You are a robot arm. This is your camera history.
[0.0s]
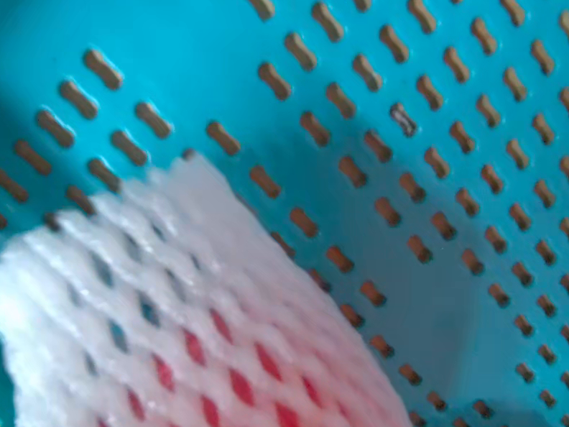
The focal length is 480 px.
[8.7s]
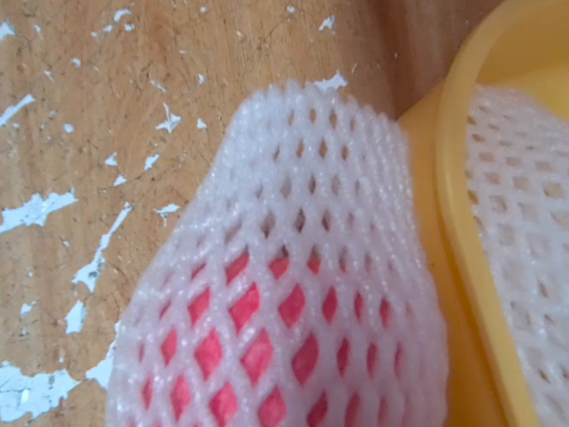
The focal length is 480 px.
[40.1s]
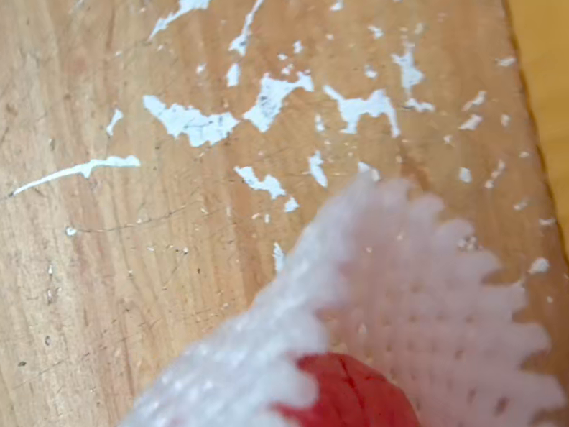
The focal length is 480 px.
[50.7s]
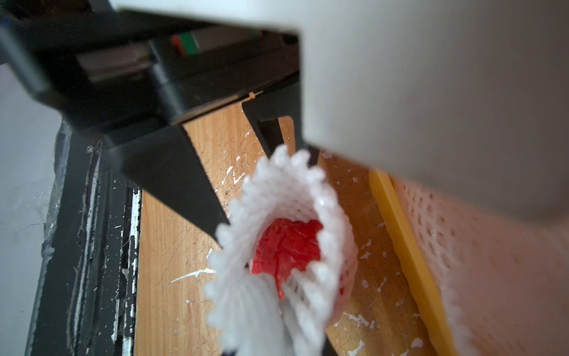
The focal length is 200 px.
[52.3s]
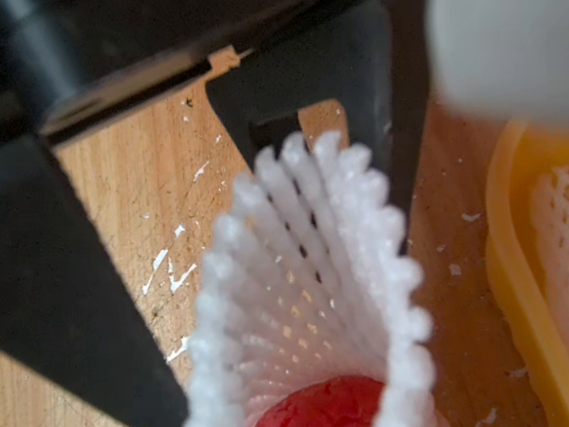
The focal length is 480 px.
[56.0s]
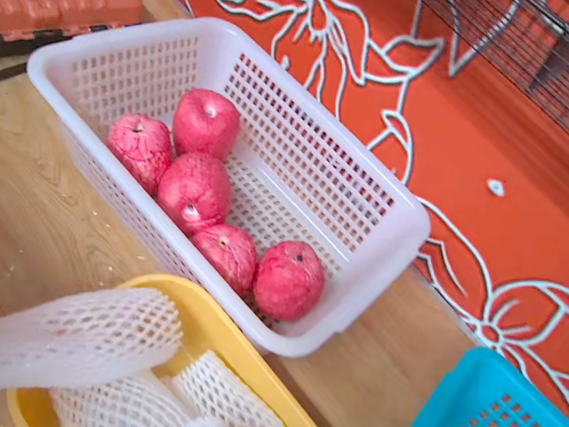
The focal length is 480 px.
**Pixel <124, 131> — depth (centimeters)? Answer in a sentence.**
Looking through the camera, pixel <124, 131> is about 48.3 centimeters away.

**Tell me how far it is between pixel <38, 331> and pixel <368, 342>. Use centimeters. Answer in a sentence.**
The vector from pixel <38, 331> to pixel <368, 342> has a length of 34.1 centimeters.

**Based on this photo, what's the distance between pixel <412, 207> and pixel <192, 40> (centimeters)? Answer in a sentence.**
Pixel <412, 207> and pixel <192, 40> sit about 31.3 centimeters from each other.

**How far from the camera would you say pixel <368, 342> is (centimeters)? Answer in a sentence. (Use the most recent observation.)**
The z-distance from the camera to pixel <368, 342> is 52.0 centimeters.

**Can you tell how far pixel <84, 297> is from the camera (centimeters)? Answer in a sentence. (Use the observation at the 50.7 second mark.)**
The camera sees pixel <84, 297> at a depth of 21.8 centimeters.

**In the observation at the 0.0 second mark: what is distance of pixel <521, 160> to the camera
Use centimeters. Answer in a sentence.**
The distance between the lens and pixel <521, 160> is 14.2 centimeters.

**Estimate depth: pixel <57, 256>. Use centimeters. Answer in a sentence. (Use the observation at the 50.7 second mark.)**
Pixel <57, 256> is at a depth of 23.7 centimeters.

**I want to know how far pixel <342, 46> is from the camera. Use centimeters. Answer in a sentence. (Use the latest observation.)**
Pixel <342, 46> is at a depth of 65.9 centimeters.

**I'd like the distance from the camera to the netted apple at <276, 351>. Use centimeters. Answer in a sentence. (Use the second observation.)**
The netted apple at <276, 351> is at a depth of 8.3 centimeters.

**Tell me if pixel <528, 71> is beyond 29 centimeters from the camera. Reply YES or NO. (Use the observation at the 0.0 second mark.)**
NO

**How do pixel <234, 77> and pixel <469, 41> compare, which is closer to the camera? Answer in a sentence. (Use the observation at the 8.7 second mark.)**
Weighing pixel <234, 77> against pixel <469, 41> for camera distance, the nearer is pixel <469, 41>.

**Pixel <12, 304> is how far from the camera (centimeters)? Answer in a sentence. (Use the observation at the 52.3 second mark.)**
Relative to the camera, pixel <12, 304> sits at a depth of 6.9 centimeters.

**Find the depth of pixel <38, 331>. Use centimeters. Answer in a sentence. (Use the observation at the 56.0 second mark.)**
From where the picture was taken, pixel <38, 331> is about 29.0 centimeters away.

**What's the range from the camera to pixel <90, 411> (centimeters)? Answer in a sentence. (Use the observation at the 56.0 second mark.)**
The camera is separated from pixel <90, 411> by 31.6 centimeters.

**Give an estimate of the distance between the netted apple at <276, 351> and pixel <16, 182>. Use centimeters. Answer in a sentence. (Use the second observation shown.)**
Taking depth into account, the netted apple at <276, 351> and pixel <16, 182> are 10.6 centimeters apart.

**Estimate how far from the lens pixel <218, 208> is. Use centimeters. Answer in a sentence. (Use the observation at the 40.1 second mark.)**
The distance from the camera to pixel <218, 208> comes out to 20.4 centimeters.

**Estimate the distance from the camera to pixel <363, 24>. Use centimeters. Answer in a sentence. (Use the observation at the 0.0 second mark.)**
Relative to the camera, pixel <363, 24> sits at a depth of 12.5 centimeters.

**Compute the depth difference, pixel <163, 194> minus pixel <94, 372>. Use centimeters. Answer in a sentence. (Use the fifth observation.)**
Subtracting the depth of pixel <94, 372> from that of pixel <163, 194> gives 17.5 centimeters.

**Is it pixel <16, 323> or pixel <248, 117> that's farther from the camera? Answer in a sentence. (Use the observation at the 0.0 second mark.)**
Depth comparison of pixel <16, 323> and pixel <248, 117>: the farther is pixel <248, 117>.

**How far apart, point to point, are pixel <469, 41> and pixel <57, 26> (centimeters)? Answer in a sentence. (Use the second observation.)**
In the real scene, pixel <469, 41> and pixel <57, 26> are separated by 12.3 centimeters, point to point.

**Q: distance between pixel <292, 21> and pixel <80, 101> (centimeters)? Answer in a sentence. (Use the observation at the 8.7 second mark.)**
The direct distance between pixel <292, 21> and pixel <80, 101> works out to 8.1 centimeters.

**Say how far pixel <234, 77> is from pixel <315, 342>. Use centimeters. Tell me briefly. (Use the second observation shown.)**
Straight-line distance, pixel <234, 77> to pixel <315, 342>: 11.3 centimeters.

